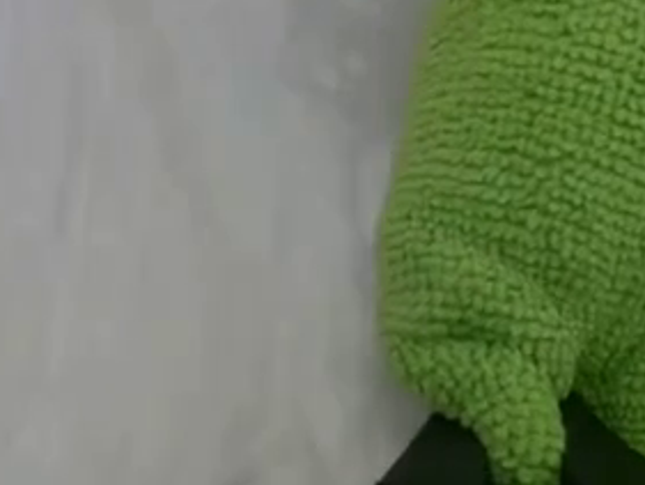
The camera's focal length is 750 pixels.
[request] Quick one: depth of the spot at <246, 279>? Answer in centimeters. Return JSON.
[reply] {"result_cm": 11.2}
[request] what's the real distance the spot at <363, 120> to the spot at <166, 380>
Answer in centimeters. Return JSON.
[reply] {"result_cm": 5.2}
[request] Please tell me the depth of the spot at <164, 132> as seen from the camera. Answer in centimeters. Return JSON.
[reply] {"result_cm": 12.6}
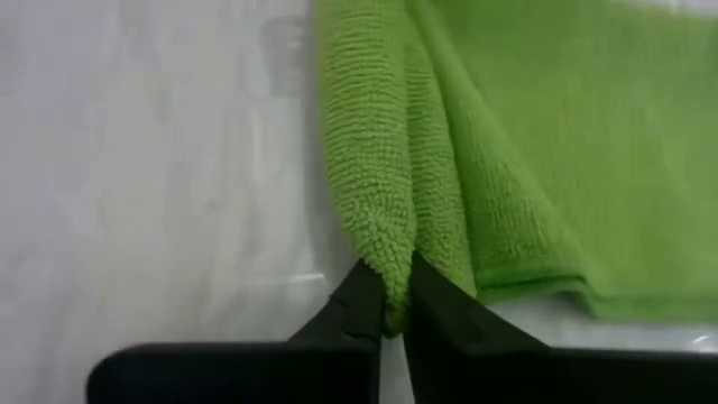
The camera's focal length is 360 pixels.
[request] Quick one: depth of the spot at <162, 341>? Answer in centimeters. Return JSON.
[reply] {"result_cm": 9.6}
[request] what's the real distance the spot at <215, 331> to the spot at <44, 93>
Answer in centimeters. Return JSON.
[reply] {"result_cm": 8.8}
[request] Please tell me the depth of the spot at <44, 93> as seen from the camera. Answer in centimeters. Return JSON.
[reply] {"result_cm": 10.7}
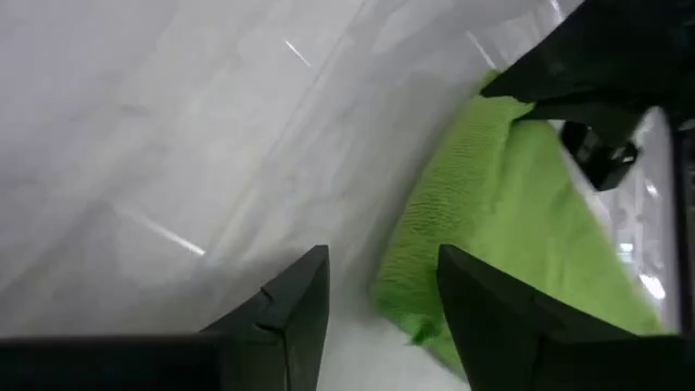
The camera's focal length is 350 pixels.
[request] Quick one: depth of the spot at <399, 71>? Answer in centimeters. Return JSON.
[reply] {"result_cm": 16.4}
[request] what's the real distance the spot at <456, 163> to the spot at <317, 323>
Answer in centimeters. Return JSON.
[reply] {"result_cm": 9.9}
[request] Please tell me the depth of the spot at <116, 113> as seen from the camera. Answer in centimeters. Return JSON.
[reply] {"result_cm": 8.8}
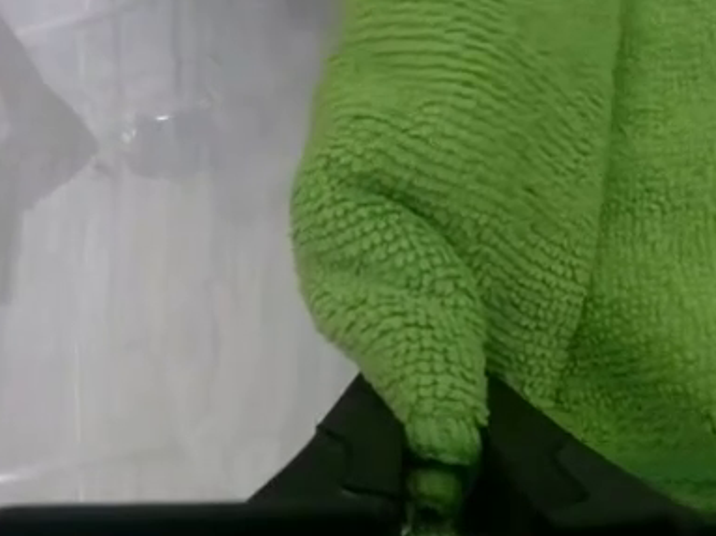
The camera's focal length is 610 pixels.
[request] Quick one: depth of the spot at <617, 314>? Answer in centimeters. Return JSON.
[reply] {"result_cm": 10.4}
[request] what's the real distance the spot at <621, 376> to the spot at <498, 505>
Answer in centimeters. Return JSON.
[reply] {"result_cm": 4.4}
[request] Please tell me the depth of the spot at <541, 157> as seen from the camera. Answer in centimeters. Return JSON.
[reply] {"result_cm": 10.1}
